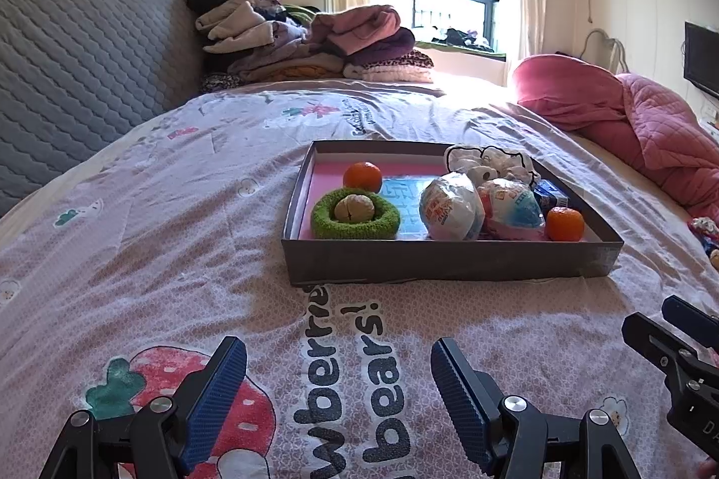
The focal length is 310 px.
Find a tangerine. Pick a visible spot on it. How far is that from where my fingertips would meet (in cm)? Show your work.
Where the fingertips would meet: at (341, 340), depth ≈ 13.1 cm
Tangerine: at (361, 175), depth ≈ 28.3 cm
Forward = object depth - fingertip depth = 28.3 - 13.1 = 15.2 cm
Right of the fingertips ≈ 1.9 cm
Down from the fingertips ≈ -11.5 cm
Straight-line distance = √(forward² + right² + down²) = √(15.2² + 1.9² + (-11.5)²) = 19.2 cm
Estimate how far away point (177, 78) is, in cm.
89.6
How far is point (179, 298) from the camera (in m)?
0.20
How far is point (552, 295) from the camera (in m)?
0.19
